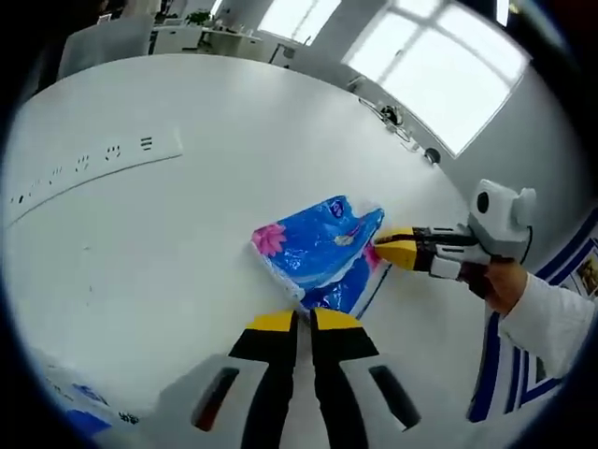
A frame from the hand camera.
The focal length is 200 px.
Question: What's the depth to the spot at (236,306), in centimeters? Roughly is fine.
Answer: Close to 12 centimeters.

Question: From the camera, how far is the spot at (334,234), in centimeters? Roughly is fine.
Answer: Somewhere near 18 centimeters.

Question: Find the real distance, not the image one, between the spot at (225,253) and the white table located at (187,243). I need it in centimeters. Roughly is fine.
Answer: Around 3 centimeters, point to point.

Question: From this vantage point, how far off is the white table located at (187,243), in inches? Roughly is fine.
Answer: It's 5 inches away.

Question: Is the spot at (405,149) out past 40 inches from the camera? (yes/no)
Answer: No.

